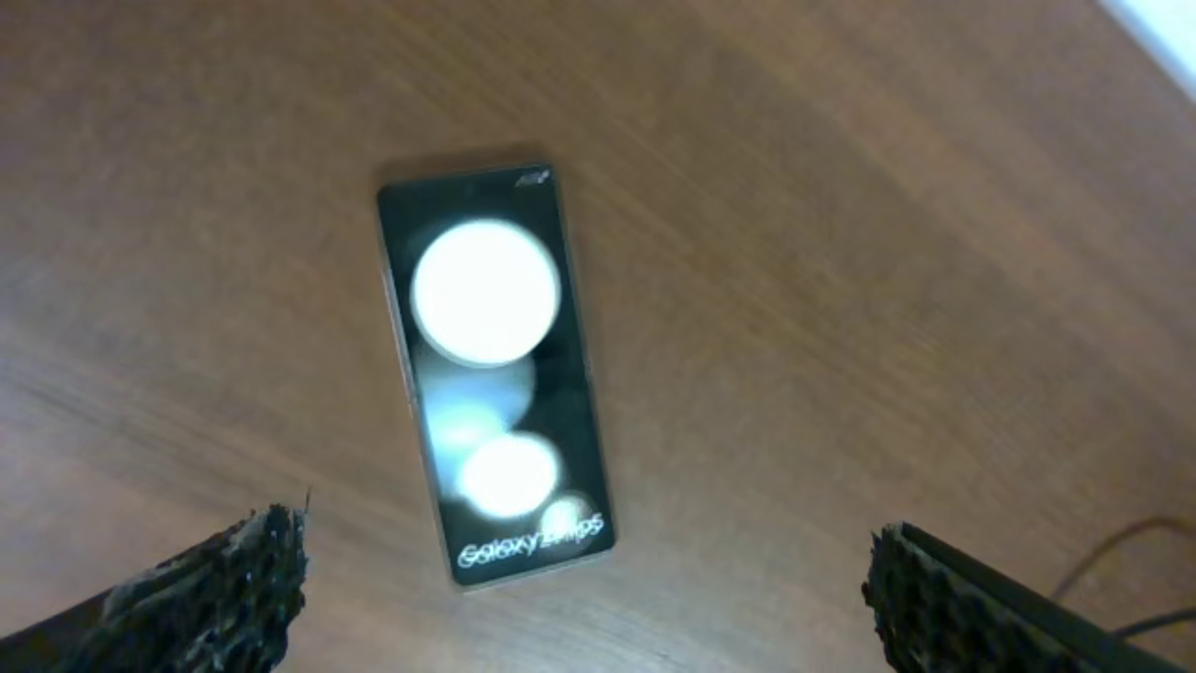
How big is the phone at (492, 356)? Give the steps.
Physical size ~ 16.4 cm
Edges: (462, 174), (528, 573)
Size in the image = sqrt((528 - 462)**2 + (573 - 174)**2) = 404 px
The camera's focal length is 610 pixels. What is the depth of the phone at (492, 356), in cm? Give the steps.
Distance = focal length * physical size / size in the image = 610 * 16.4 / 404 = 24.8 cm
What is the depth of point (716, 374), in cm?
27.3
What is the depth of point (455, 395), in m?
0.241
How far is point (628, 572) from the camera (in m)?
0.270
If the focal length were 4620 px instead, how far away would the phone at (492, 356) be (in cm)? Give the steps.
Distance = focal length * physical size / size in the image = 4620 * 16.4 / 404 = 187.5 cm
